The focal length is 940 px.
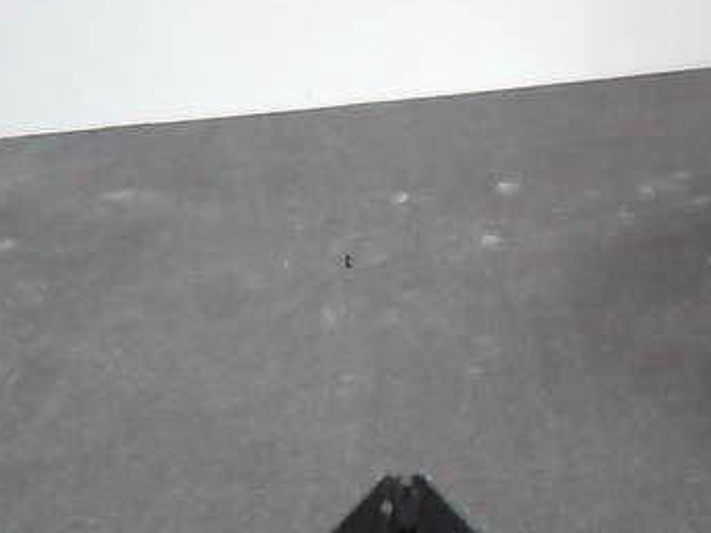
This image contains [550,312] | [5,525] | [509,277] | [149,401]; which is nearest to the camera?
[5,525]

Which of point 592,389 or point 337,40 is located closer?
point 592,389

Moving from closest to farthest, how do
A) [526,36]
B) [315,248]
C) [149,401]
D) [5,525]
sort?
[5,525] → [149,401] → [315,248] → [526,36]

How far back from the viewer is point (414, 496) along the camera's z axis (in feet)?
0.396

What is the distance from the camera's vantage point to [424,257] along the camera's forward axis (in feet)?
1.612

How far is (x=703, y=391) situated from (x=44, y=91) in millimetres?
579

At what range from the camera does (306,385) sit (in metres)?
0.397

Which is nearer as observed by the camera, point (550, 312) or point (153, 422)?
point (153, 422)

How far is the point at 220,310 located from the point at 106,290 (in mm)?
74

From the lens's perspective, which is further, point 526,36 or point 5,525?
point 526,36

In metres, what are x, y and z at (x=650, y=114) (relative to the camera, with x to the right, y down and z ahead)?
(0.203, -0.105, 0.647)

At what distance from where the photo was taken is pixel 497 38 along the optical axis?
72.2 cm

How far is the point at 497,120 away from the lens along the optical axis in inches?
26.42

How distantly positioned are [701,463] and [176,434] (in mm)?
200

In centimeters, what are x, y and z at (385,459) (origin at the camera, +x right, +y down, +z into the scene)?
(1.1, 7.2, 34.6)

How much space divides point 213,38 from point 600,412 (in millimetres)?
485

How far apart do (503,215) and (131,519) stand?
0.280m

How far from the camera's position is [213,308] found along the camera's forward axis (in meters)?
0.469

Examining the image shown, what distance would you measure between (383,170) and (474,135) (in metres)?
0.079

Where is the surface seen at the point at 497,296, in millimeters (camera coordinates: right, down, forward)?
(68, 14, 446)

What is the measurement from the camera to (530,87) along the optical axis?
2.400 ft

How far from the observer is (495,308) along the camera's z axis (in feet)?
1.430

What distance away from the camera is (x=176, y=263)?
521 mm
